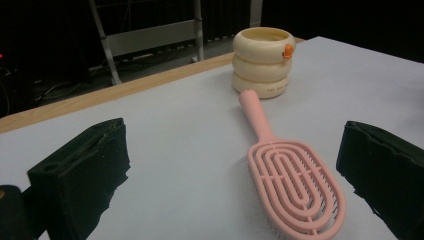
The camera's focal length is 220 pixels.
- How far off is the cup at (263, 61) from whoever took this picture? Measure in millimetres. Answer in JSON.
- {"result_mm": 337}
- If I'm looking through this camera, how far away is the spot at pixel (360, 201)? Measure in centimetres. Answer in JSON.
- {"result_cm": 22.3}
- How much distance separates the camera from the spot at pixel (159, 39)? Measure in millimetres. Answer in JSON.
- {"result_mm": 1735}
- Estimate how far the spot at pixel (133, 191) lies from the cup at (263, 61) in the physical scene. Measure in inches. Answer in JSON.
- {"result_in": 10.1}
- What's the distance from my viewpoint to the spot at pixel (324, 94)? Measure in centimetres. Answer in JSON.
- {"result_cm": 39.0}
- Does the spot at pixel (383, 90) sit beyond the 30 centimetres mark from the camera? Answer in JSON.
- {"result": true}
